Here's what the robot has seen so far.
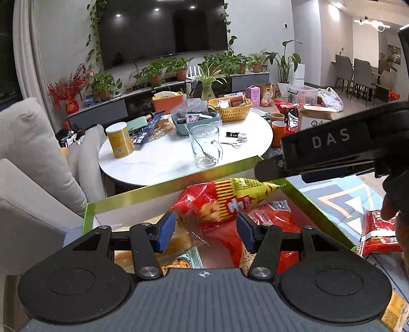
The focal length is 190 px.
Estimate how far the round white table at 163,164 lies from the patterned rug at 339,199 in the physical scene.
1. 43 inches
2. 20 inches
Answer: 2.
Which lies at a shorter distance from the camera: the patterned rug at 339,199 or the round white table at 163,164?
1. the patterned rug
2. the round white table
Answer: 1.
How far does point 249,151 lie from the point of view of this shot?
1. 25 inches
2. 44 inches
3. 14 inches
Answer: 1.
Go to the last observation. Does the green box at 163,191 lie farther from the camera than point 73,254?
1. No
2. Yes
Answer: 2.
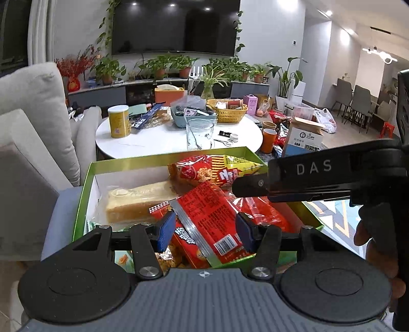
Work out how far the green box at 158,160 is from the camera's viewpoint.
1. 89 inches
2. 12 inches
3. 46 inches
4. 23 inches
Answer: 2.
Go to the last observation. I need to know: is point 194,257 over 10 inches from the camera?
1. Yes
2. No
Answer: 2.
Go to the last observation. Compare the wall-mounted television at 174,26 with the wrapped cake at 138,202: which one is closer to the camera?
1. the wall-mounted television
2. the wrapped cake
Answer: 2.
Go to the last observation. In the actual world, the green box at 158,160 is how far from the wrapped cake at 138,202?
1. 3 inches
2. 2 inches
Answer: 1.
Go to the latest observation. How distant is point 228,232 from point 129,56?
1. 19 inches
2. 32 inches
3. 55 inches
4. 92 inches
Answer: 4.
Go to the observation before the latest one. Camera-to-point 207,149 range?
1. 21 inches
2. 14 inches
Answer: 1.
